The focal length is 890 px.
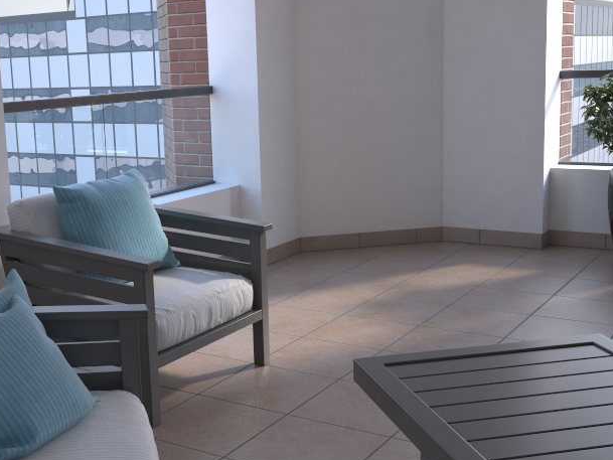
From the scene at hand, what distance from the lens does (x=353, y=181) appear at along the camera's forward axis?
19.2 feet

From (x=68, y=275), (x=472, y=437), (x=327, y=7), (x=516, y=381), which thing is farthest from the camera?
(x=327, y=7)

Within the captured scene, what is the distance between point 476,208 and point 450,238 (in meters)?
0.27

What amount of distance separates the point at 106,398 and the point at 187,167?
10.2 feet

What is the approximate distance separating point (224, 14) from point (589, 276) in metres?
2.56

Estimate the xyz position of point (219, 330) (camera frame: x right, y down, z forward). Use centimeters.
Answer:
(-33, 38, 340)

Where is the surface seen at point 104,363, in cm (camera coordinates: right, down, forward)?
(-56, 37, 243)

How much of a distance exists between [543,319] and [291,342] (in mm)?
1209

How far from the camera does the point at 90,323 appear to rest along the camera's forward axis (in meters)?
2.39

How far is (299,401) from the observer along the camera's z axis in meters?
3.33

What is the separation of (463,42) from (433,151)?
72 cm

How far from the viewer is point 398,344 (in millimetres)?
3961

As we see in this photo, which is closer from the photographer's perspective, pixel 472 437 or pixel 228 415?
pixel 472 437

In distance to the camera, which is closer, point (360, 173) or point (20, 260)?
point (20, 260)

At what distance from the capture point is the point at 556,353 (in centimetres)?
240

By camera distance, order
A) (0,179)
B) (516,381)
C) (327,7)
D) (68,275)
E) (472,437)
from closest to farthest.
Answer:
1. (472,437)
2. (516,381)
3. (68,275)
4. (0,179)
5. (327,7)

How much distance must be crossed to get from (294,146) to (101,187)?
7.76 feet

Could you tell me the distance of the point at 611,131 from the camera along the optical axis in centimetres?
510

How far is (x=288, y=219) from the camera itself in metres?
5.68

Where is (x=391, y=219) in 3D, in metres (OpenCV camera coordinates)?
(0.55, -0.07, 5.97)

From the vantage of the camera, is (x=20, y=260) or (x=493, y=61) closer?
(x=20, y=260)

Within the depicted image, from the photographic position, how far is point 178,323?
318 centimetres

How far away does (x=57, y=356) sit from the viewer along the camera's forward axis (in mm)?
2109
